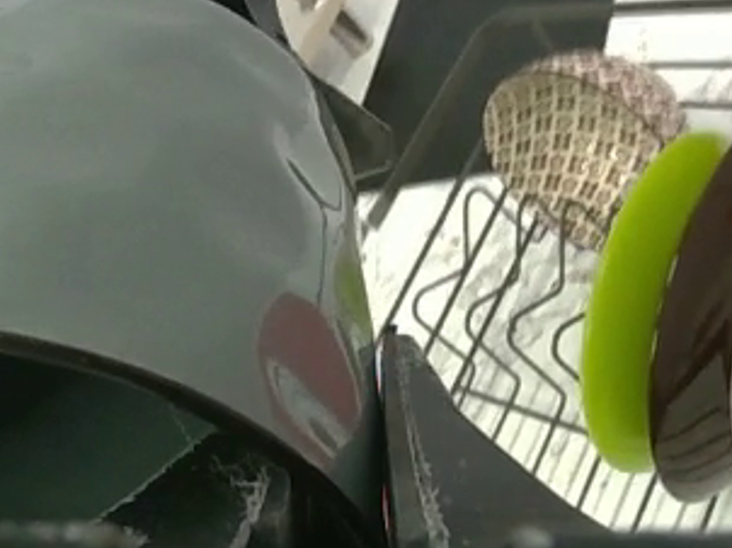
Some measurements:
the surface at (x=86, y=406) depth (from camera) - 15.7 cm
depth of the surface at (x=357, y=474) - 10.0 cm
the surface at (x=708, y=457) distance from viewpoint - 35.9 cm
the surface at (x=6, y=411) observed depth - 15.0 cm
